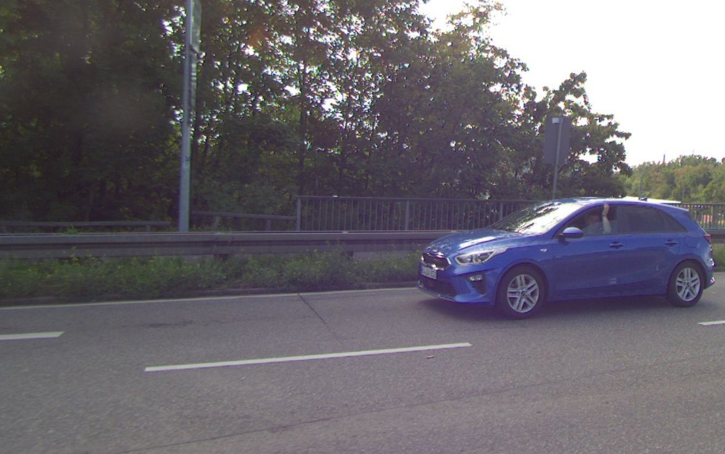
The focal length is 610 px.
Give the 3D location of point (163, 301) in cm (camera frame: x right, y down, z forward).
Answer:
(-257, 92, 855)

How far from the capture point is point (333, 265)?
9.57 meters

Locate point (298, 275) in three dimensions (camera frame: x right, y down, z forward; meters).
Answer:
(-0.92, 0.69, 9.41)

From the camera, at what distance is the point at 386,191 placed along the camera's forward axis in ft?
49.5

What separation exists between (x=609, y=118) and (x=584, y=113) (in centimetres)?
168

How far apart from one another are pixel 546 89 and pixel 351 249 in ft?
38.1

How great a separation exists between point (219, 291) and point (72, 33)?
8.06 m

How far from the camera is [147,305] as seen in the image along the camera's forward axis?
820 centimetres

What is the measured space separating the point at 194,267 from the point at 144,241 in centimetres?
83

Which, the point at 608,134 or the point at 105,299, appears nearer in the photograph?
the point at 105,299

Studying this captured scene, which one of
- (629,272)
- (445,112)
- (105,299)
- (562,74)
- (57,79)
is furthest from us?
(562,74)

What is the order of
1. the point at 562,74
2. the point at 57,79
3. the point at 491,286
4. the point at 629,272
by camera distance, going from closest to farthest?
the point at 491,286 → the point at 629,272 → the point at 57,79 → the point at 562,74

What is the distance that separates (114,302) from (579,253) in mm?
5923

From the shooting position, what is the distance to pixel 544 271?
7.18 m

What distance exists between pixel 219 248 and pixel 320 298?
2.04 meters

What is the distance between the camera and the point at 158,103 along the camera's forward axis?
1246 centimetres

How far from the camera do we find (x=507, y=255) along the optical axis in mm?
7141

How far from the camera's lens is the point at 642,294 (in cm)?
841

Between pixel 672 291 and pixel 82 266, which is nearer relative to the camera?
pixel 672 291

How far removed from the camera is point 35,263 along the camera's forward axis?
9035 mm

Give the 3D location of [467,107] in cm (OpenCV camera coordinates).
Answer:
(300, -326, 1701)

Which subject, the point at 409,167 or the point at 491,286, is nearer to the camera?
the point at 491,286

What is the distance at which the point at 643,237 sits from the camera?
7.71 m
